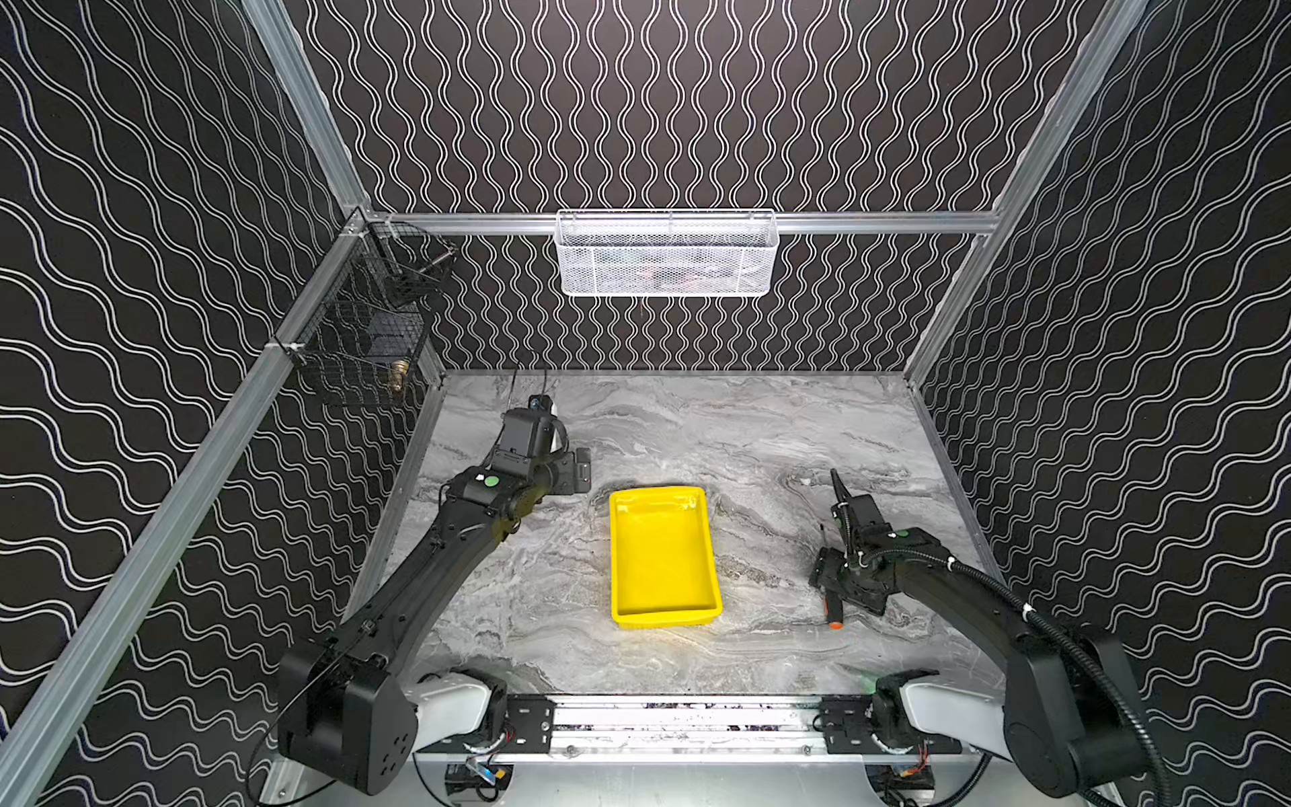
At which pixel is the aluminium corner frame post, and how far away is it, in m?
(960, 298), 1.067 m
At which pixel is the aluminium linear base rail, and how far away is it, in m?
(583, 729), 0.769 m
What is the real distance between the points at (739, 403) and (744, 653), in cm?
55.2
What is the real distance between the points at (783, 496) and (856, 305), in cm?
47.0
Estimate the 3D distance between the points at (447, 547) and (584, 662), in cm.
43.2
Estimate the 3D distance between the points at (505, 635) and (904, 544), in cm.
63.5
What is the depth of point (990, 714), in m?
0.502
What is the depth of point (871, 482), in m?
1.038
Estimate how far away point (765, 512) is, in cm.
99.7
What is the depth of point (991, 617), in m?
0.492
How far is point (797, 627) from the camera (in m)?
0.857
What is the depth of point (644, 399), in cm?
117.9
